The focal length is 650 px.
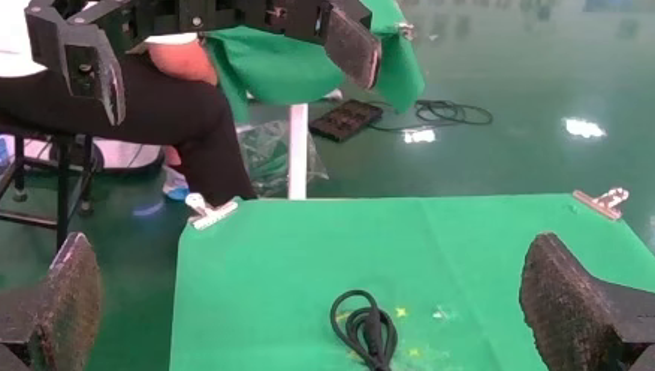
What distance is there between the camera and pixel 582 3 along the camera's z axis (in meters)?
3.647

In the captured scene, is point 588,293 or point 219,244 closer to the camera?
point 588,293

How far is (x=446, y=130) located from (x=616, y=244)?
1.622 meters

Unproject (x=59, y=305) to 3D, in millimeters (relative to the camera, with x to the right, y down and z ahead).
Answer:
(-48, 21, 111)

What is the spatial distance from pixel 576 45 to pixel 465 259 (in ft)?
8.752

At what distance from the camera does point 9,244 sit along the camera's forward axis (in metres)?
1.497

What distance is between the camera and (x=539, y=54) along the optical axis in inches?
120.92

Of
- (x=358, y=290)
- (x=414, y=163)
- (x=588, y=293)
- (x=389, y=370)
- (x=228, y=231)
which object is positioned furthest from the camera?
(x=414, y=163)

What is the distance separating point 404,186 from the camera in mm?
2132

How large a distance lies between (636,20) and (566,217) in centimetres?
297.8

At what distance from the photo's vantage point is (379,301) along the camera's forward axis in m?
0.732

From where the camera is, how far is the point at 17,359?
3.63 inches

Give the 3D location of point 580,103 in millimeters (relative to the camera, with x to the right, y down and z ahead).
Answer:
(985, -317, 2672)

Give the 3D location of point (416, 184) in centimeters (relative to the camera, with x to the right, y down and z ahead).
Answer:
(28.1, 0.0, 214.6)

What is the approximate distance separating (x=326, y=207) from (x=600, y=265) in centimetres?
34.2

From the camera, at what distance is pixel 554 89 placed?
2.784 metres

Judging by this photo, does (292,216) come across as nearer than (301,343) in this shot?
No

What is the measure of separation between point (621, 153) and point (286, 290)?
1.965 meters

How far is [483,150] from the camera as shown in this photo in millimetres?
2351

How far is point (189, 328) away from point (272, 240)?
0.179 meters

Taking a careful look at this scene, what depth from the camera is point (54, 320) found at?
0.354 feet

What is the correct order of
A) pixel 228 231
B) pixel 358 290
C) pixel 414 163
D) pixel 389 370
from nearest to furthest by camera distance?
pixel 389 370 → pixel 358 290 → pixel 228 231 → pixel 414 163

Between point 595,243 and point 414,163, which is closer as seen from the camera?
point 595,243
